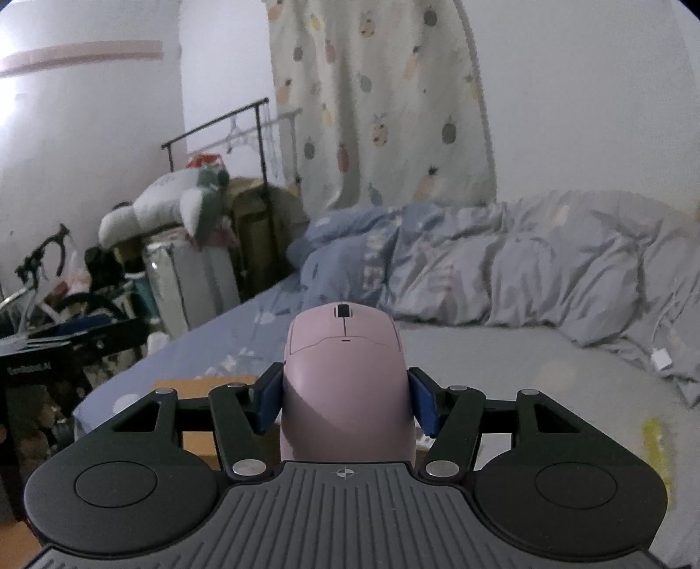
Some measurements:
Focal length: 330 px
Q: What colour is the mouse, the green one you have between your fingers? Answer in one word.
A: Pink
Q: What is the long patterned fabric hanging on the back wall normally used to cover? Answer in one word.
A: Window
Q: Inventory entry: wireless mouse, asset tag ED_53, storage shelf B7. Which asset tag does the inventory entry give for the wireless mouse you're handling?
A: The asset tag given for the wireless mouse is ED_53.
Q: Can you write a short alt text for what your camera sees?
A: A gripper holds a pink computer mouse in front of an unmade bed in a cluttered bedroom.
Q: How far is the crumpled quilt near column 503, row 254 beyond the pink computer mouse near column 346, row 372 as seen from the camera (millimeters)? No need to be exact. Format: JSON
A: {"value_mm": 721}
